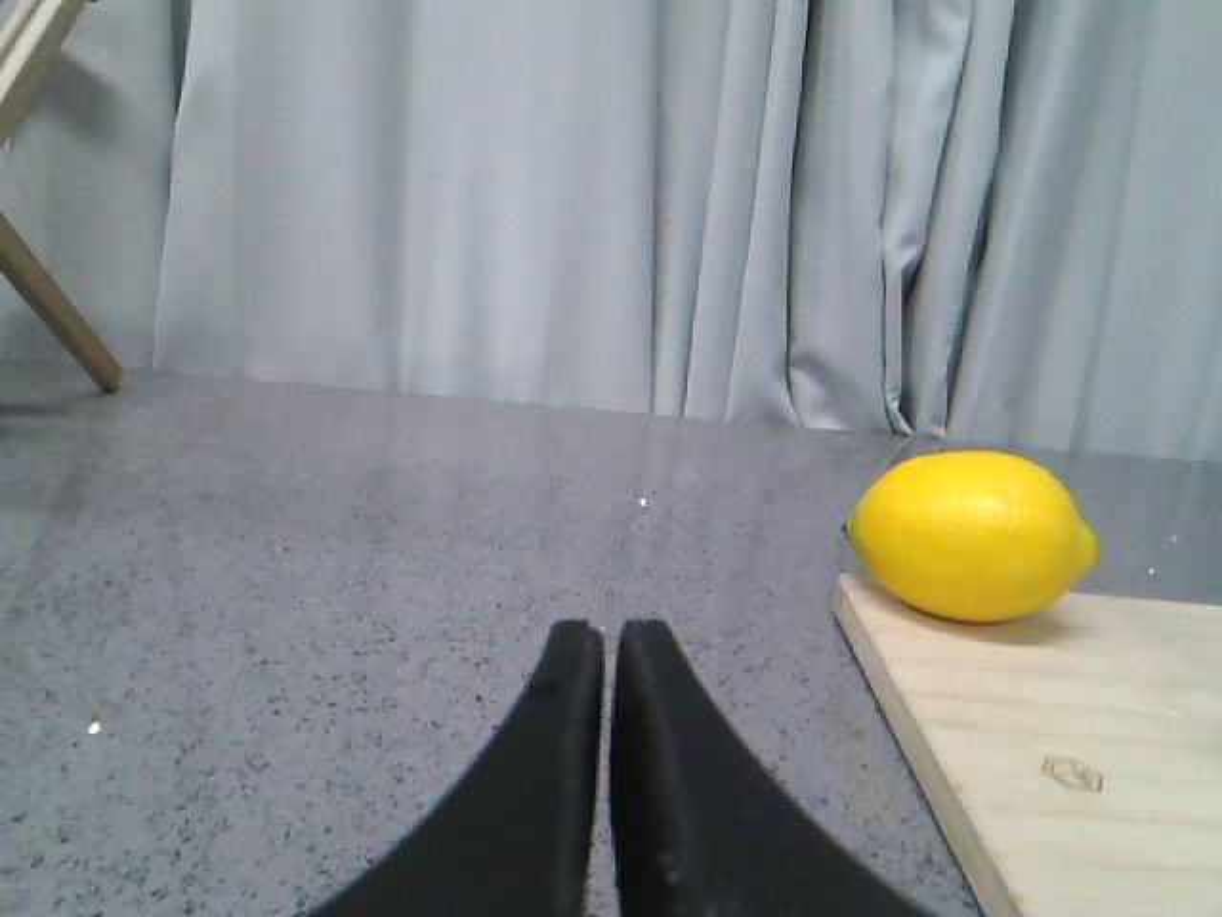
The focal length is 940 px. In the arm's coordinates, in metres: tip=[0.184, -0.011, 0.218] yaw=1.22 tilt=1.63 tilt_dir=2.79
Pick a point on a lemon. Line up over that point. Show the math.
Lemon: at (974, 535)
Spot straight below the gripper: below the picture
Error right in the picture ≈ 0.144 m
Error up in the picture ≈ 0.214 m
Picture right, in the arm's axes = (cos(yaw), sin(yaw)) = (cos(1.22), sin(1.22)) = (0.344, 0.939)
Picture up, in the arm's axes = (-sin(yaw), cos(yaw)) = (-0.939, 0.344)
Move = error right * picture right + error up * picture up = 0.144 * (0.344, 0.939) + 0.214 * (-0.939, 0.344) = (-0.151, 0.209) m
Target = tip + move = (0.184, -0.011) + (-0.151, 0.209) = (0.033, 0.198) m
Length of the move = sqrt((-0.151)^2 + 0.209^2) = 0.258 m
Lined up before the move (within 0.02 m)? 0.258 >= 0.02, so no
